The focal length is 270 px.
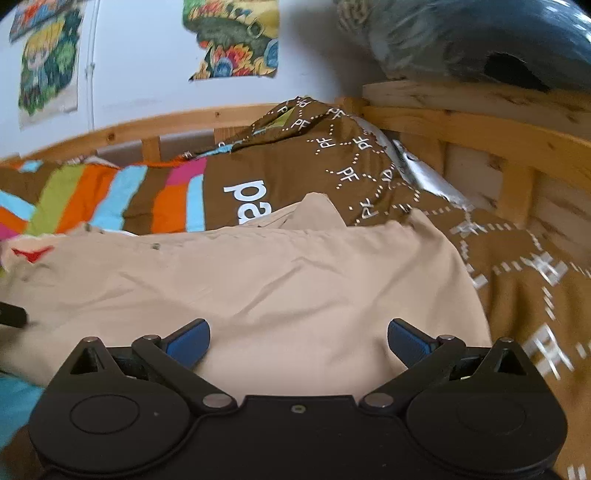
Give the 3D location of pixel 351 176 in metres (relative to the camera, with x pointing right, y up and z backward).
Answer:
(0.084, 0.125, -0.419)

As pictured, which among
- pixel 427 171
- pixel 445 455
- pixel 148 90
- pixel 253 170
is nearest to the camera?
pixel 445 455

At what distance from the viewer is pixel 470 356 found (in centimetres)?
7.6

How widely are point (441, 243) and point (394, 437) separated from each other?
20.8cm

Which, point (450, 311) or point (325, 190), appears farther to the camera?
point (325, 190)

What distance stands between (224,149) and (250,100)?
18.1cm

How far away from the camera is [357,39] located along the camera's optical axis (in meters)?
0.48

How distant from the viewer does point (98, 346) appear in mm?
70

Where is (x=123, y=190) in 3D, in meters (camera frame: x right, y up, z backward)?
(-0.376, 0.139, -0.494)

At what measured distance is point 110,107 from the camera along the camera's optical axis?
549mm

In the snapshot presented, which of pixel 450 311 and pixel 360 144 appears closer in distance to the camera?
pixel 450 311

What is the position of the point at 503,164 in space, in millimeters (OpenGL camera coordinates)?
(292, 128, -297)

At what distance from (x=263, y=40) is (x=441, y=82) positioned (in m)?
0.49

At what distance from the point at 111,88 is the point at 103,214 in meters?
0.42

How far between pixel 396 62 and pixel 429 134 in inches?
6.20

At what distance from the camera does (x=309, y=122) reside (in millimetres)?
501

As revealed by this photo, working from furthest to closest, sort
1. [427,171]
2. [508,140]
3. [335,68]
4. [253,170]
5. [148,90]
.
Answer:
[335,68], [148,90], [253,170], [427,171], [508,140]

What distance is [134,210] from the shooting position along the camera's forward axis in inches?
16.86

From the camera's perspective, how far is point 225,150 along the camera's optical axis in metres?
0.59

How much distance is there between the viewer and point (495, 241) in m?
0.20

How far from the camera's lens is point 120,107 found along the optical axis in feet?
1.83

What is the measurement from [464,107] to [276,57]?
51.2 cm

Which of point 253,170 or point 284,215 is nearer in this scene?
point 284,215
